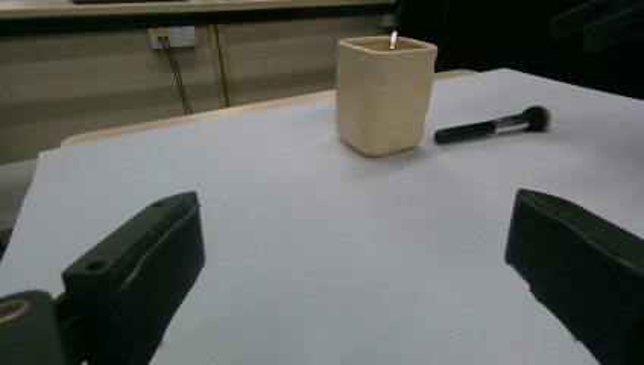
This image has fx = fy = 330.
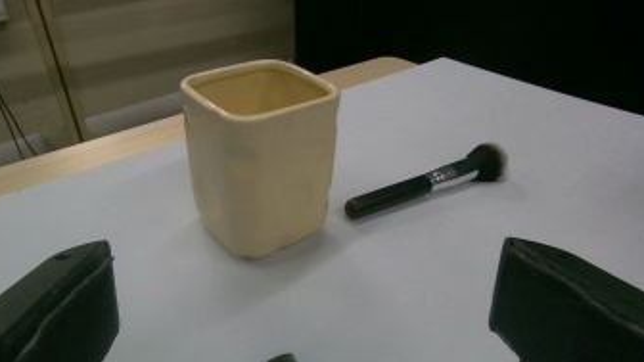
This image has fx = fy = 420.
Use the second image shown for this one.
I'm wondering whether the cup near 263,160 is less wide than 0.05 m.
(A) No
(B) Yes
A
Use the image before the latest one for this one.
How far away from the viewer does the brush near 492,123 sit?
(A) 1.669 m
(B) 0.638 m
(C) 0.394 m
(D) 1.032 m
C
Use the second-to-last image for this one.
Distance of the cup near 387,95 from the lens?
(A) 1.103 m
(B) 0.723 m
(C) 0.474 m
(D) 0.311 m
D
